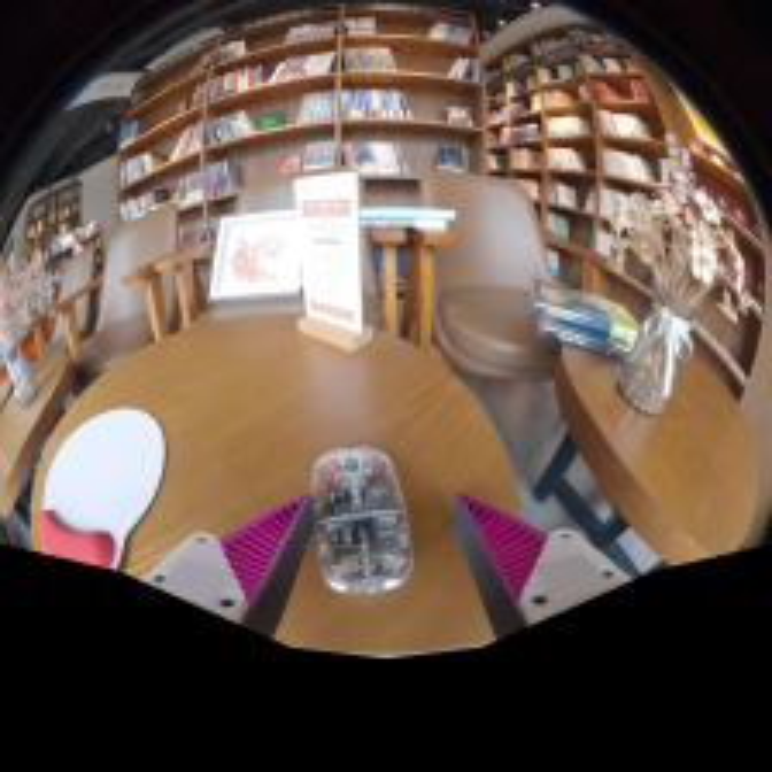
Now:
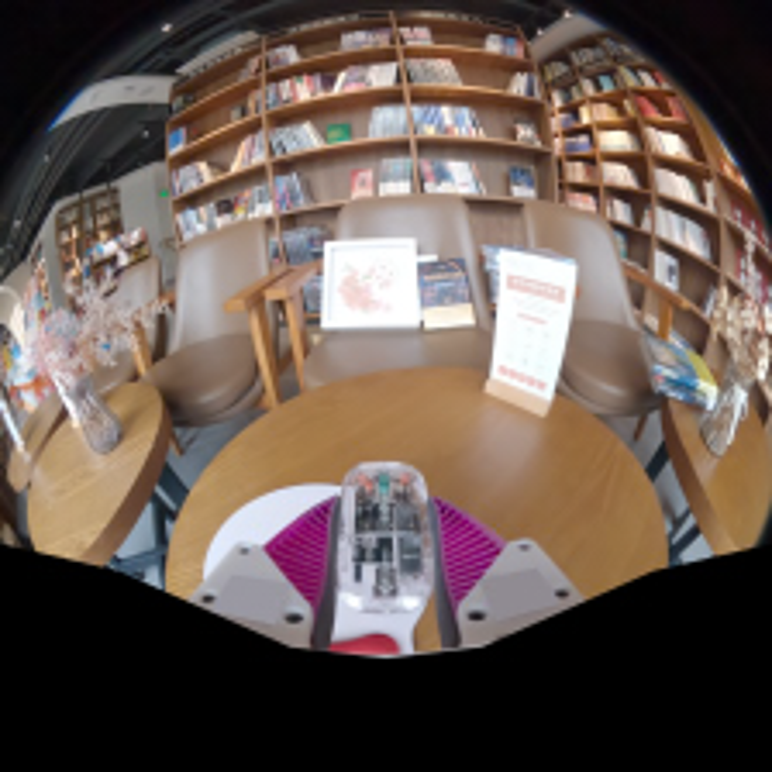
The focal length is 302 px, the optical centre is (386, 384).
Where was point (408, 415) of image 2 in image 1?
[215, 353]
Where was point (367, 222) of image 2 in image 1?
[263, 197]
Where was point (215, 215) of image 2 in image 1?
[152, 204]
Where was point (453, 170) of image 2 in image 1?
[377, 152]
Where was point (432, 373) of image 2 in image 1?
[260, 320]
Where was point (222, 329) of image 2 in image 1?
[137, 308]
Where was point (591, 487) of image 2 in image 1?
[380, 426]
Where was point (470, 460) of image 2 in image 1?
[245, 389]
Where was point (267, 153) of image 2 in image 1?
[202, 142]
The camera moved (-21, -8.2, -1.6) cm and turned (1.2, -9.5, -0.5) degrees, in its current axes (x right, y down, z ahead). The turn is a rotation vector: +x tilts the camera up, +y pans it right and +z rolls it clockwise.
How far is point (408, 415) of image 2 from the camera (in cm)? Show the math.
Same point in image 1: (215, 353)
Lens distortion: too large to triangulate
Estimated depth ≈ 43.4 cm
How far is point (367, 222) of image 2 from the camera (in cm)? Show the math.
Same point in image 1: (263, 197)
Lens distortion: too large to triangulate
Estimated depth ≈ 91.8 cm
